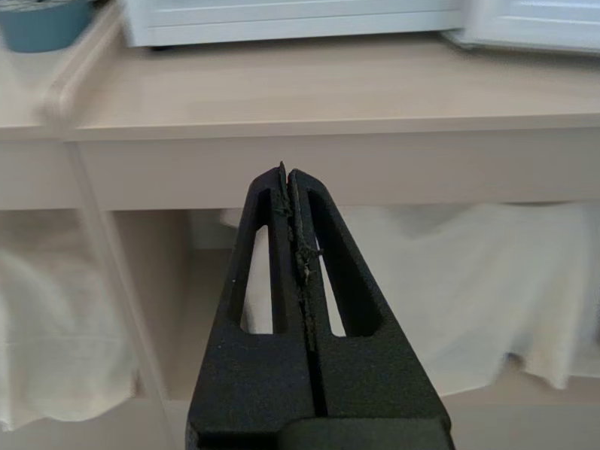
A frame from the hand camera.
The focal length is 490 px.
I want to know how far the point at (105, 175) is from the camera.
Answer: The camera is 46.1 centimetres from the point at (105, 175).
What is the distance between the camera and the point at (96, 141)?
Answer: 43.3 centimetres, roughly.
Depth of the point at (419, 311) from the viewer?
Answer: That's 72.4 centimetres.
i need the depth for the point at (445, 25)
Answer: Roughly 53.9 centimetres.
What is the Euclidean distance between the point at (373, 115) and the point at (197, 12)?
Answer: roughly 22.8 centimetres
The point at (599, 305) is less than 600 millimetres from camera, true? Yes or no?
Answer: no
